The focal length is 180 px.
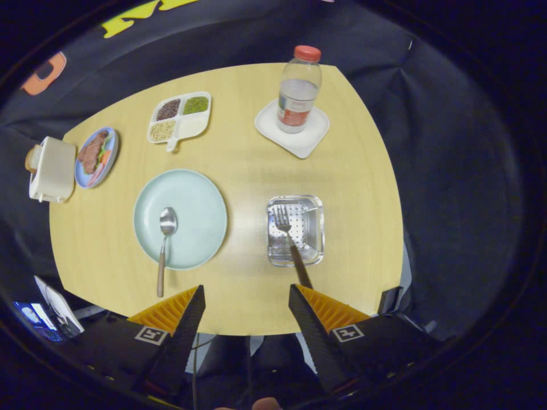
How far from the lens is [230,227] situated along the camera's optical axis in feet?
1.065

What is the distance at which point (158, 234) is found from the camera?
31.2 cm

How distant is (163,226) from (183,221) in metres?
0.044

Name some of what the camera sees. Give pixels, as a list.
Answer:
- toaster [52,169]
- bread slice [32,158]

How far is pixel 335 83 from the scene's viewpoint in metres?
0.385

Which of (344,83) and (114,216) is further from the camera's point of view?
(344,83)

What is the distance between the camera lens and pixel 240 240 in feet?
1.057

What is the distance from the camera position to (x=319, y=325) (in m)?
0.077

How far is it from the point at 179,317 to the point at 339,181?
344 millimetres

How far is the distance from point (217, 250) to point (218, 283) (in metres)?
0.084

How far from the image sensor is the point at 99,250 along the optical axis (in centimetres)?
30.2

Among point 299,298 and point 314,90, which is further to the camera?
point 314,90

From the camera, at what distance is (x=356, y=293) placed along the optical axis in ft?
1.011

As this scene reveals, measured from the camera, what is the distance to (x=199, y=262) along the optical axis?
0.965 feet

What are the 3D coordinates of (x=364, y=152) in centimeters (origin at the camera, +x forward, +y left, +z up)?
(34.9, -20.2, 12.9)

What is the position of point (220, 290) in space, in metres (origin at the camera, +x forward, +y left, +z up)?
(0.307, 0.097, -0.190)

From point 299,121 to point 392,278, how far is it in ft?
1.376

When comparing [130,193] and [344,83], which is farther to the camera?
[344,83]
